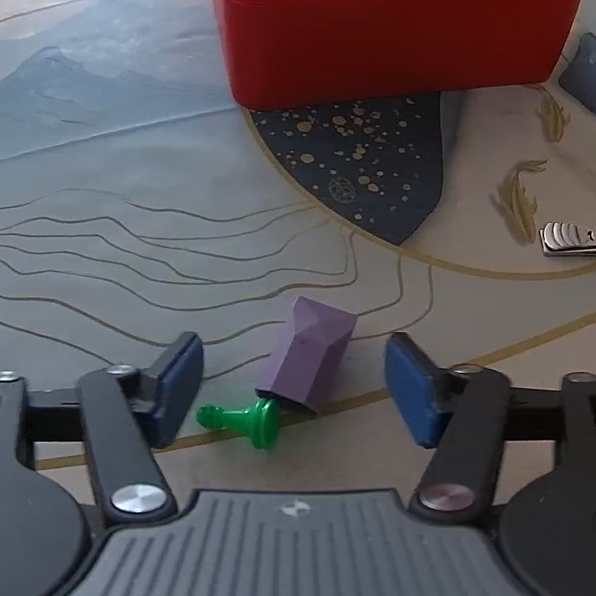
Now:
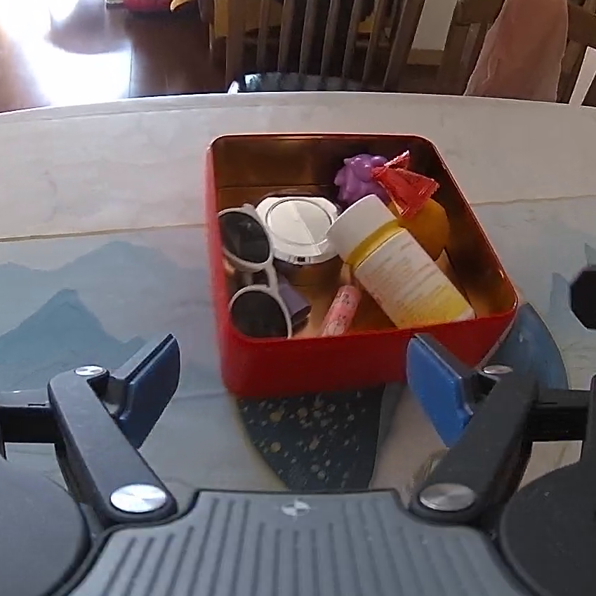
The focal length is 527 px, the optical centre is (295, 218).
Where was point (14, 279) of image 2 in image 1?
out of view
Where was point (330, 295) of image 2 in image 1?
hidden
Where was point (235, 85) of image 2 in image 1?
out of view
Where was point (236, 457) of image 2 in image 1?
[255, 174]
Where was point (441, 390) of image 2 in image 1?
on the gripper
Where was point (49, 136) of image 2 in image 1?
out of view
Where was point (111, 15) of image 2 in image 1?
out of view
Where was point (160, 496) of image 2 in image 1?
on the gripper
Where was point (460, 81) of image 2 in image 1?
out of view
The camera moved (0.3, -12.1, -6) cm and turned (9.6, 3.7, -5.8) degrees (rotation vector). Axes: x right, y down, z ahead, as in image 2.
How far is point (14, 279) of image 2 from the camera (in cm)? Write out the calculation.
Match in image 1: out of view, so can't triangulate
Depth by eye ~ 34.1 cm
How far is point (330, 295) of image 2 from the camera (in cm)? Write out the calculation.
Match in image 1: hidden, so can't triangulate
Depth by eye ~ 36.4 cm
